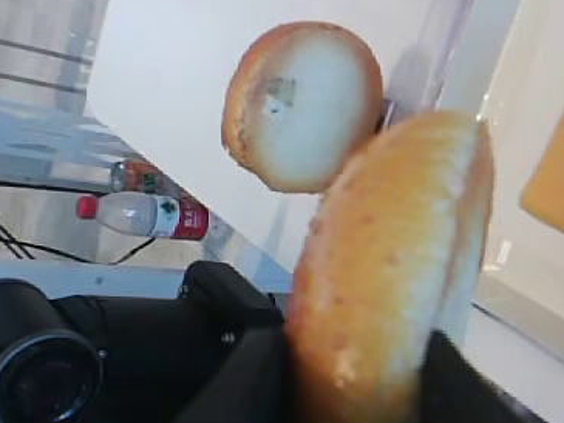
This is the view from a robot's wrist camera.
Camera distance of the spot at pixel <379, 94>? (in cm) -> About 42.8 centimetres
